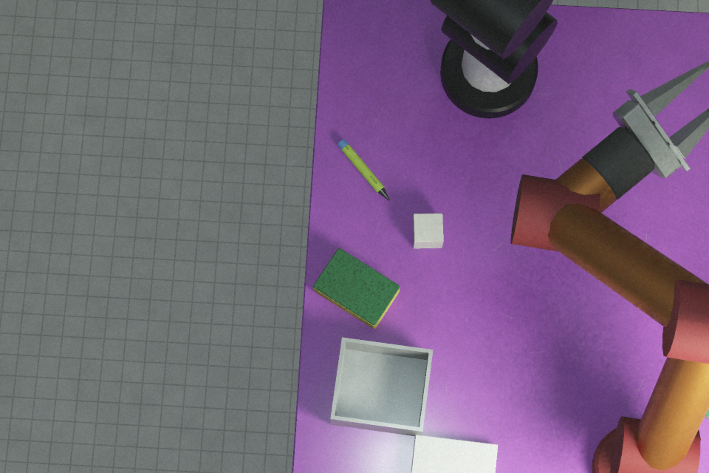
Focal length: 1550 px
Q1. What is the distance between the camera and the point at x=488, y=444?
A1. 2.1 m

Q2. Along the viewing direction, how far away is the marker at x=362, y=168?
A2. 2.2 m

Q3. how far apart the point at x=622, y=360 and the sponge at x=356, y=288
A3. 0.4 m

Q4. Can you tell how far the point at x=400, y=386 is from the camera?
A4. 2.1 m

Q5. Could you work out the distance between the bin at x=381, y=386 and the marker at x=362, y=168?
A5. 0.3 m

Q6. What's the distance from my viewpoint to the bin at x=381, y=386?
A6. 2.1 m

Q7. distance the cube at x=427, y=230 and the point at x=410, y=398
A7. 0.2 m

